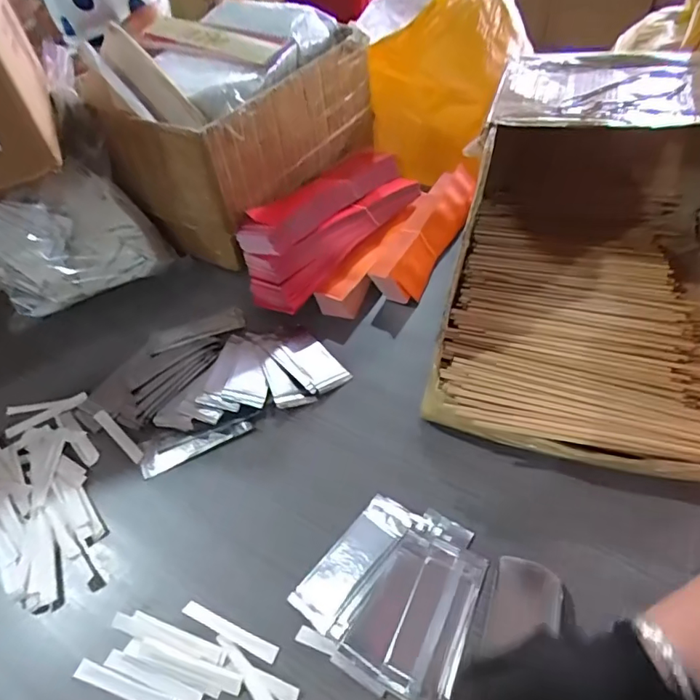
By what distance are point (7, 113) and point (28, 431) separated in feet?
1.141

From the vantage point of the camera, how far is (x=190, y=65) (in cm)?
75.0

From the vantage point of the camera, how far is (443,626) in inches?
16.56

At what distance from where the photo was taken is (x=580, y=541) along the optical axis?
462 millimetres

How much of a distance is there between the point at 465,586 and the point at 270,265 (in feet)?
1.454

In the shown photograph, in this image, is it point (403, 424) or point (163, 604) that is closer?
point (163, 604)

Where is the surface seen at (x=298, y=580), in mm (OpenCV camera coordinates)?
(-46, 208, 467)

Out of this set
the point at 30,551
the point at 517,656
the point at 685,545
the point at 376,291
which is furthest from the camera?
the point at 376,291

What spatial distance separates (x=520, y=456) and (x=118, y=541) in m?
0.406

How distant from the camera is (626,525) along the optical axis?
1.519 feet

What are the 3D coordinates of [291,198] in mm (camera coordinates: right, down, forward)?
(-87, -226, 760)

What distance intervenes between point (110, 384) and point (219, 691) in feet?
1.205

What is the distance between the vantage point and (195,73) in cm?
74.4

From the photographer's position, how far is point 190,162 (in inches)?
25.40

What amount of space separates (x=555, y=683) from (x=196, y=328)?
56.3cm

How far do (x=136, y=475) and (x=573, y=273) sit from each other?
0.558m

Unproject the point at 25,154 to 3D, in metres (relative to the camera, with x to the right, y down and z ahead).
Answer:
(-0.365, -0.220, 0.579)

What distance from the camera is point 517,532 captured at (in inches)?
18.55

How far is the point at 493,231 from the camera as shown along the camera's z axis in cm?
71.7

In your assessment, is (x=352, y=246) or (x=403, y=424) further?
(x=352, y=246)

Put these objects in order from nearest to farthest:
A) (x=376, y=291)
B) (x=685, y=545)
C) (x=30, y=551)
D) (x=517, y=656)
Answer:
1. (x=517, y=656)
2. (x=685, y=545)
3. (x=30, y=551)
4. (x=376, y=291)

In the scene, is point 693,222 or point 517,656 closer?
point 517,656

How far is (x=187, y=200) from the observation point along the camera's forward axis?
70.2 centimetres
